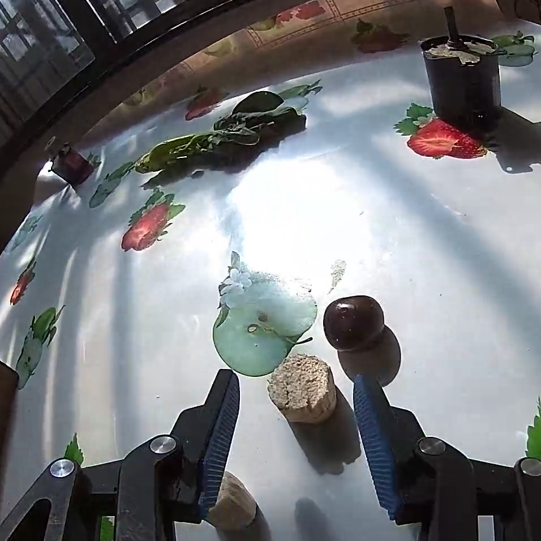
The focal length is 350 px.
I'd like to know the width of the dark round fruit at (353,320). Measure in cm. 2.6 cm
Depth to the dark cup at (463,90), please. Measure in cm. 19.3 cm
